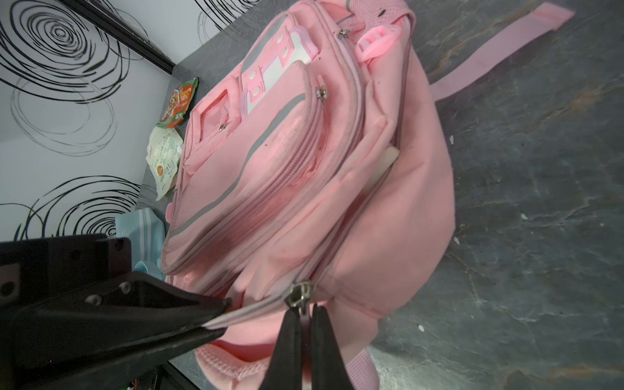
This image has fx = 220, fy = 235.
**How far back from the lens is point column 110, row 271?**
Estimated at 13.8 cm.

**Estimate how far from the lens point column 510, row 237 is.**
Point column 510, row 237 sits about 16.8 cm away.

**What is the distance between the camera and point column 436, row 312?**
It's 18.3 cm away.

